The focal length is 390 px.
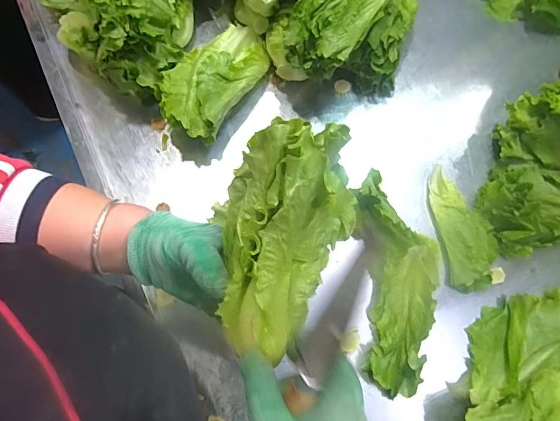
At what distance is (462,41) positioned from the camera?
1.876 feet

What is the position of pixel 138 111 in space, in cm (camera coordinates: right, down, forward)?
(-19.0, -13.3, 52.7)

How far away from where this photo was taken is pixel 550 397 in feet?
1.277

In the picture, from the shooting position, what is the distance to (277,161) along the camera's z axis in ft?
0.783

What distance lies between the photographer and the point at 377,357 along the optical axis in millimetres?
423

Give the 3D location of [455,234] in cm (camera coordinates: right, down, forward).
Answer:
(21.3, 2.9, 47.6)

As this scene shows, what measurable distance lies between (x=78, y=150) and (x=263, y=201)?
33.3 centimetres

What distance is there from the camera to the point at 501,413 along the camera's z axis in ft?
1.259

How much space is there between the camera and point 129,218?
32.3cm

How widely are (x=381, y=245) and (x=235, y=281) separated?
24.3 centimetres

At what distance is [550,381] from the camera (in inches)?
15.77

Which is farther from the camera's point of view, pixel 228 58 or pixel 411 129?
pixel 411 129

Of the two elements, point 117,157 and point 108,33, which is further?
point 117,157

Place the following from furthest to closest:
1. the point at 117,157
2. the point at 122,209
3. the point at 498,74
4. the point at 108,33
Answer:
the point at 498,74, the point at 117,157, the point at 108,33, the point at 122,209

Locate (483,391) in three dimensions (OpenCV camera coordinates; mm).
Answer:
(216, 193, 418)

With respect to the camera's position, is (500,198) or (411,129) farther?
(411,129)

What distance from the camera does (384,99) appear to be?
54.2cm

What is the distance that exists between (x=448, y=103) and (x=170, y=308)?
460 mm

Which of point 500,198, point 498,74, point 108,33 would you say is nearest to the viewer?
point 108,33

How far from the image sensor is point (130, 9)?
1.355 ft

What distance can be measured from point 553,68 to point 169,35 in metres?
0.538

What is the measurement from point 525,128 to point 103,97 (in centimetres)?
53.8

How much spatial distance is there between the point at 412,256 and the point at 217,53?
32.9 centimetres
